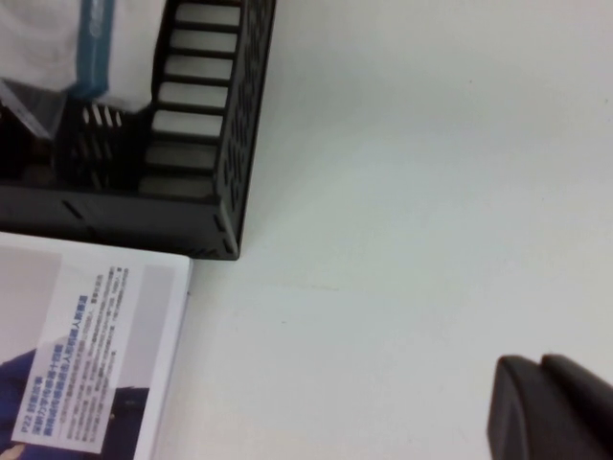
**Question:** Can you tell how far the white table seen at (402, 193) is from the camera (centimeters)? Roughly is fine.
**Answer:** Close to 41 centimeters.

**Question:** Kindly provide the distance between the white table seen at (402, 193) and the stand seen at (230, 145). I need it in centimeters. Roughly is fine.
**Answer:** 14 centimeters

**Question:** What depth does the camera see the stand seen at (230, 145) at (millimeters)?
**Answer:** Roughly 324 millimeters from the viewpoint.

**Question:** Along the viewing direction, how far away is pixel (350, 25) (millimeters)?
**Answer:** Pixel (350, 25) sits about 456 millimeters away.

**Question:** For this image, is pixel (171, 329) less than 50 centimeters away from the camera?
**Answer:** Yes

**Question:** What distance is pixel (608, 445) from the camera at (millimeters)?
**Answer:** Roughly 84 millimeters.

